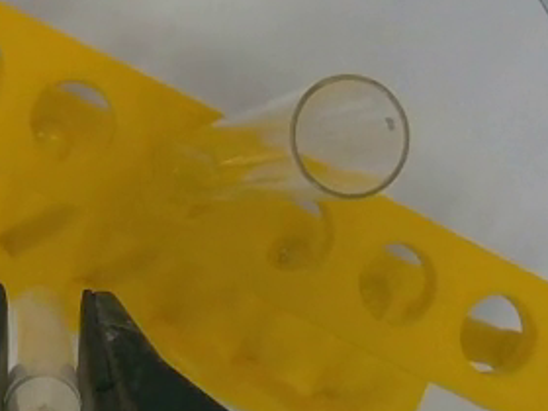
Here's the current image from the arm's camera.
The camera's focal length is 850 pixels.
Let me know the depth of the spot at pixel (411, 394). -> About 32.4 centimeters
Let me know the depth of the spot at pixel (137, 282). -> About 29.4 centimeters
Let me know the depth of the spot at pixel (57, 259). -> About 28.4 centimeters
